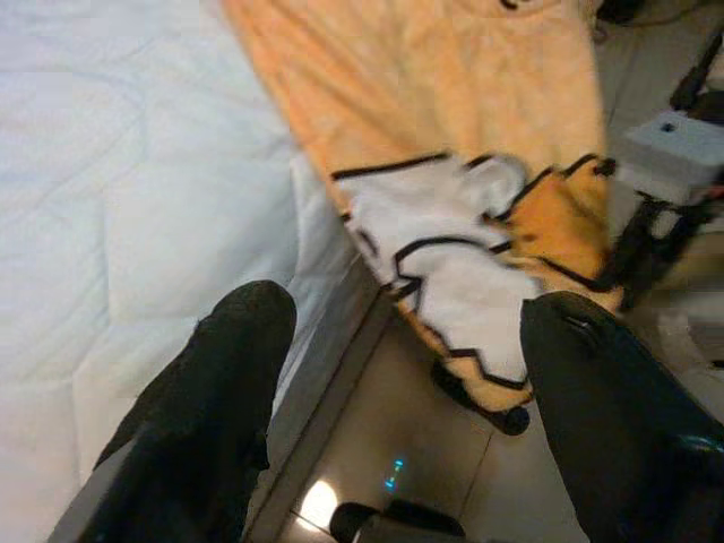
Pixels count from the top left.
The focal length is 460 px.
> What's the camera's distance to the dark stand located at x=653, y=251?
Roughly 305 millimetres from the viewpoint.
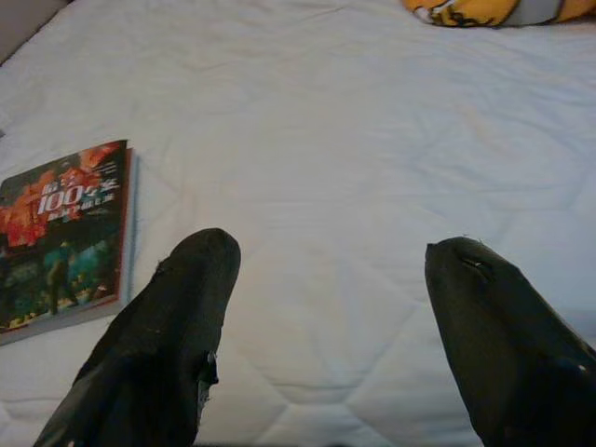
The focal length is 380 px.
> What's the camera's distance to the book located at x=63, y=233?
Roughly 341 millimetres from the viewpoint.
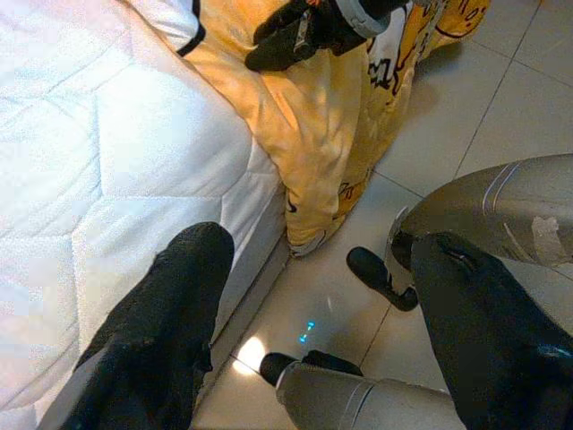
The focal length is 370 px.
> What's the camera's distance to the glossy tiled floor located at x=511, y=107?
Roughly 973 millimetres from the viewpoint.
